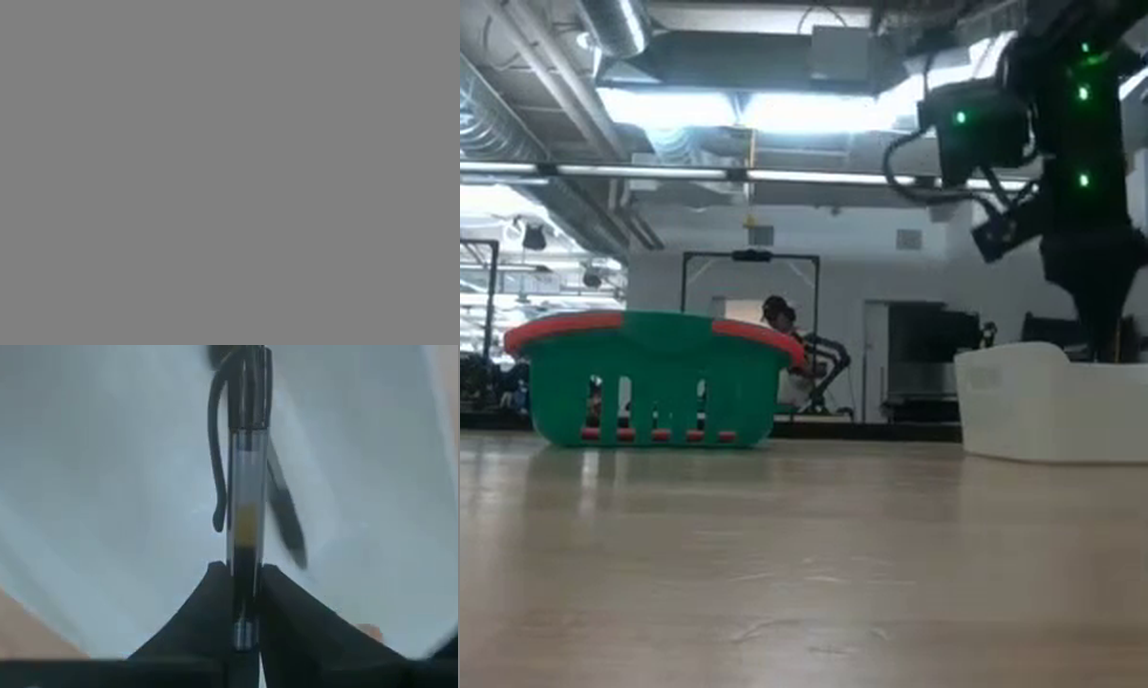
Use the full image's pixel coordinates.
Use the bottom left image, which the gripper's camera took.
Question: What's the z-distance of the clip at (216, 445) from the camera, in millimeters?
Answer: The depth is 183 millimeters.

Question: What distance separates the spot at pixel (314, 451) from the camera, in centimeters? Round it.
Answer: Depth: 20 centimeters.

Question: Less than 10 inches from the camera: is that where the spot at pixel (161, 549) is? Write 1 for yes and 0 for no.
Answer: 1

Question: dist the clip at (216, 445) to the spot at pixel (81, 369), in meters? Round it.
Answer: roughly 0.07 meters

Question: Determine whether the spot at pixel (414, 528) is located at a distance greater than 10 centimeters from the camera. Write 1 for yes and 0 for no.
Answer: 1

